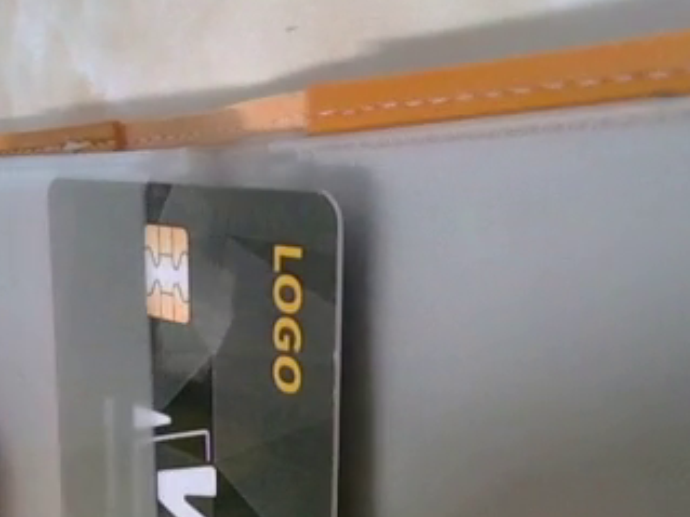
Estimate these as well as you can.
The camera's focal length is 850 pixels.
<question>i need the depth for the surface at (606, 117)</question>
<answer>0.073 metres or so.</answer>
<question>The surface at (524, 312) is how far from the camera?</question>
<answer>Roughly 0.076 metres from the viewpoint.</answer>
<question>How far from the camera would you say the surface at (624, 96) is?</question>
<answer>Approximately 0.072 metres.</answer>
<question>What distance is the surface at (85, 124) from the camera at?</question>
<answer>Roughly 0.138 metres.</answer>
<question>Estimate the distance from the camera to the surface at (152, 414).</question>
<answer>The surface at (152, 414) sits about 0.103 metres away.</answer>
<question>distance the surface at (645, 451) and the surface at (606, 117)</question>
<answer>0.028 metres or so.</answer>
